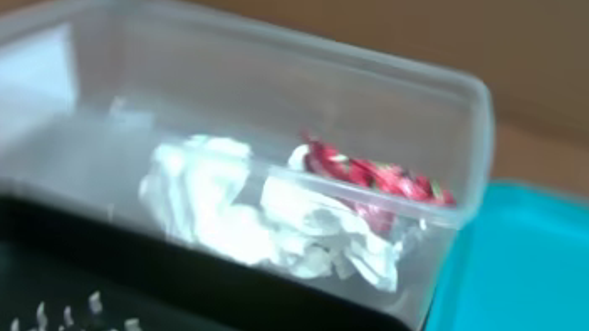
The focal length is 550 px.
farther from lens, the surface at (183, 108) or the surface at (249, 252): The surface at (183, 108)
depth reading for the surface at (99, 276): 336 millimeters
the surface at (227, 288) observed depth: 309 millimeters
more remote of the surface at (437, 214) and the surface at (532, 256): The surface at (532, 256)
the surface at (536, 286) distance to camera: 361 millimeters
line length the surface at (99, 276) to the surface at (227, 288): 80 millimeters
